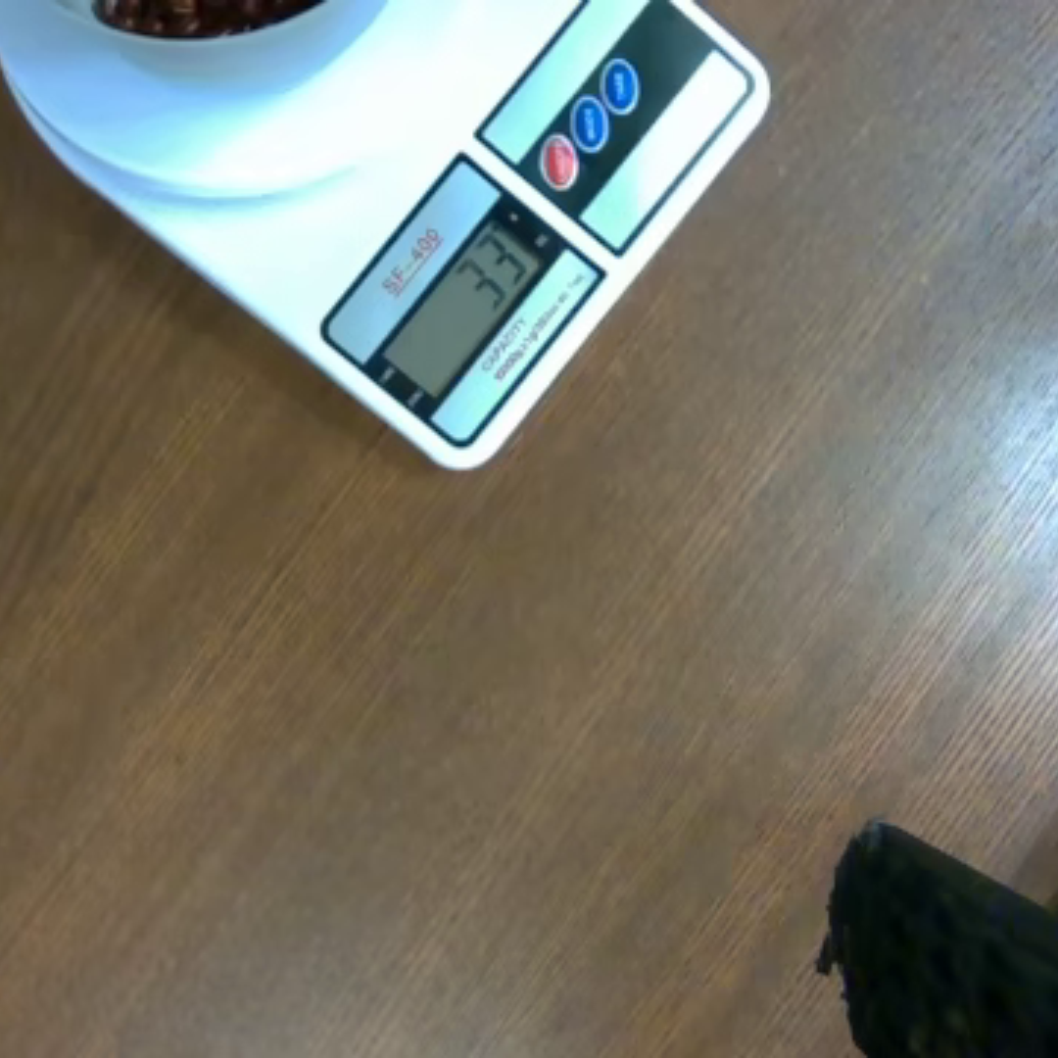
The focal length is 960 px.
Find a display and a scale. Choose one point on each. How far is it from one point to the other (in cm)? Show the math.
Display: at (456, 318), depth ≈ 27.9 cm
Scale: at (424, 174), depth ≈ 27.7 cm
Offset across the image ≈ 4.3 cm
Depth offset = 27.9 - 27.7 = 0.2 cm
Distance = √(offset across the image² + depth offset²) = √(4.3² + 0.2²) = 4.3 cm
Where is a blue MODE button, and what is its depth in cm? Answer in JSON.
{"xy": [621, 74], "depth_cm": 28.0}
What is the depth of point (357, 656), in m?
0.294
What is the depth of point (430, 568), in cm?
29.5
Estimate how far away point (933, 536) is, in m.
0.290
